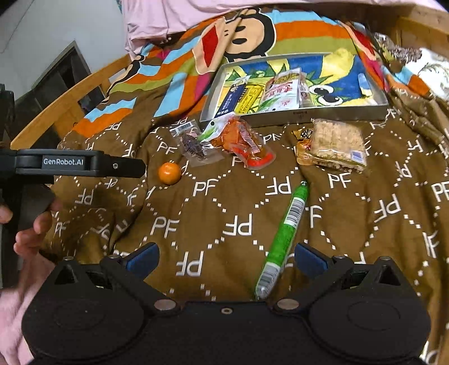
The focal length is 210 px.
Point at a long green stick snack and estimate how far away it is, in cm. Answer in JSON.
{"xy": [286, 233], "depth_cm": 19.6}
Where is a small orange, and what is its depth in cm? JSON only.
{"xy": [169, 173], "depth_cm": 28.6}
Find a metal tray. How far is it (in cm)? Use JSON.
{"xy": [295, 115], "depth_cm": 31.7}
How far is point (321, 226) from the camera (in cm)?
18.8
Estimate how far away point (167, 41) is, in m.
0.712
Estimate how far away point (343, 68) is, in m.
0.375
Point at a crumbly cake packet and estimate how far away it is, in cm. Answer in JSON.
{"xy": [336, 146], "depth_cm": 23.1}
